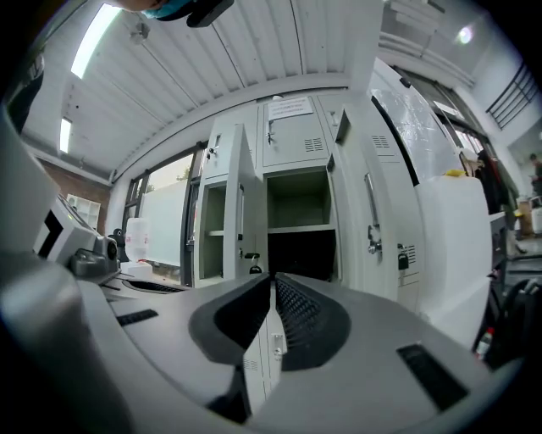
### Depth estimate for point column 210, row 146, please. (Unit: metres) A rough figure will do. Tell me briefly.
The distance from the camera to point column 210, row 146 is 0.61 metres.

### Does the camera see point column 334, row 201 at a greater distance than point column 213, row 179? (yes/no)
no

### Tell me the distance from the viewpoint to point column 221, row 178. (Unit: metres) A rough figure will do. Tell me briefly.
Along the camera's viewing axis, point column 221, row 178 is 0.54 metres out.

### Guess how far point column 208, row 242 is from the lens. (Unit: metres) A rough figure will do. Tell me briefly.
Looking through the camera, point column 208, row 242 is about 0.55 metres away.

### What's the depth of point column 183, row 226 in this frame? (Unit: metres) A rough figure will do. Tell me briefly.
The range from the camera to point column 183, row 226 is 1.41 metres.

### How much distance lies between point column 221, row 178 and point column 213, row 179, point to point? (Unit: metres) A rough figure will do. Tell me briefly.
Straight-line distance, point column 221, row 178 to point column 213, row 179: 0.04 metres.

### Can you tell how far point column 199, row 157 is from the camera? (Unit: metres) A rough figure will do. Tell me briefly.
Point column 199, row 157 appears at a camera distance of 1.70 metres.

